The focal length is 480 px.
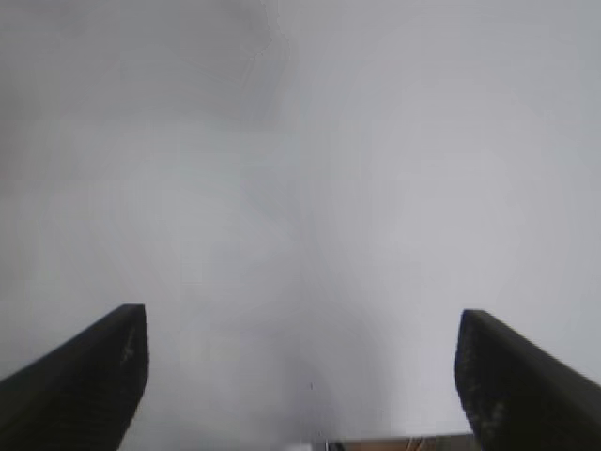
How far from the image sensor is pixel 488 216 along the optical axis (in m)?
0.285

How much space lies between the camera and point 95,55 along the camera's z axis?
0.251m

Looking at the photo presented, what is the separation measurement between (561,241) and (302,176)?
0.526ft

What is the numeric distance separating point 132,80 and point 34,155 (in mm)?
70

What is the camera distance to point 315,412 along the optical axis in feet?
1.080

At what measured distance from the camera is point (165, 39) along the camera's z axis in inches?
9.84

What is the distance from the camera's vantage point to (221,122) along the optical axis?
10.41 inches

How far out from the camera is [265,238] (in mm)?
287

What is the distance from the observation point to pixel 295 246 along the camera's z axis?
28.9 centimetres

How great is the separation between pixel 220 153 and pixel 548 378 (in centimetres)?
21.4

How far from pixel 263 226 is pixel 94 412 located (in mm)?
195

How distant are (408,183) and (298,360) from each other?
0.136 meters

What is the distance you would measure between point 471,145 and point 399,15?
0.081m

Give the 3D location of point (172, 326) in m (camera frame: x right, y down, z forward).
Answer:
(-0.083, 0.071, 0.306)

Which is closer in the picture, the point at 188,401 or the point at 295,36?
the point at 295,36

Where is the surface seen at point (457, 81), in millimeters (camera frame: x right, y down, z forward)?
(83, -72, 260)

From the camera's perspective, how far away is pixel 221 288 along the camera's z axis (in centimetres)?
29.8

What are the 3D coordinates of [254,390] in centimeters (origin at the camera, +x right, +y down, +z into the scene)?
(-3.2, 11.7, 32.3)

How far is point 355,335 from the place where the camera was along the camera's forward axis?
310 millimetres

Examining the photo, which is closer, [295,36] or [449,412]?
[295,36]
